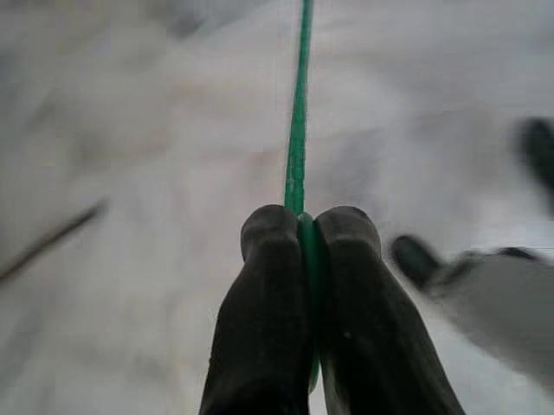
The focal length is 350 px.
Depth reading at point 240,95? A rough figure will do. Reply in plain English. Seen from the camera, point 240,95 lies at a depth of 0.69 metres.
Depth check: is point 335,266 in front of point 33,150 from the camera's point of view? Yes.
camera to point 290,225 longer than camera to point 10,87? No.
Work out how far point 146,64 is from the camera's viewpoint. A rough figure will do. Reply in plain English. From where the picture was taken, point 146,64 is about 0.71 metres away.
